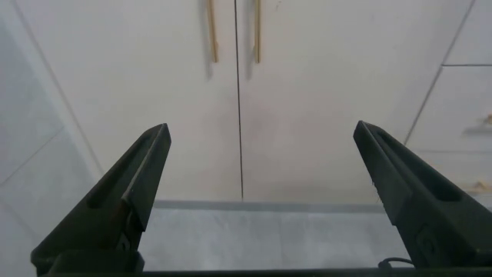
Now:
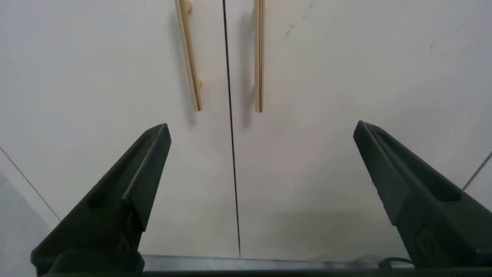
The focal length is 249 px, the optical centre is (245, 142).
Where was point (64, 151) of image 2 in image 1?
[116, 99]
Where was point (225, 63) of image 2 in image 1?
[235, 29]
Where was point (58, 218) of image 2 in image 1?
[99, 162]
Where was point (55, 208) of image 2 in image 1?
[98, 152]
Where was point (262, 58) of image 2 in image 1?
[259, 24]
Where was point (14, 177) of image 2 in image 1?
[73, 122]
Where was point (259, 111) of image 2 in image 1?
[258, 63]
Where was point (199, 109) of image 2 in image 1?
[216, 61]
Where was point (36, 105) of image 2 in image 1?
[103, 60]
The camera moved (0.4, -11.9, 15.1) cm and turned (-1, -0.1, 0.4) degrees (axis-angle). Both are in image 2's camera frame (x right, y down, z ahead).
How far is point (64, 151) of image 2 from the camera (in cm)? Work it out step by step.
In image 1: (116, 99)
Lens distortion: small
Corrected for the turn = (116, 99) rotated by (1, 0.1, -0.4) degrees = (116, 95)
Shift in y = 95 - 151 = -56 px
Pixels from centre = 95 - 142 = -47 px
Depth = (focal length * move down - pixels from centre * move ahead) / shift = (249 * (-11.9) - (-47) * 15.1) / (-56) = (-2963.1 - (-709.7)) / (-56) = -2253.4 / (-56) = 40.2 cm
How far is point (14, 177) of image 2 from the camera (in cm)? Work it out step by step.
In image 1: (73, 122)
Lens distortion: too large to triangulate
Estimated depth ≈ 44.5 cm
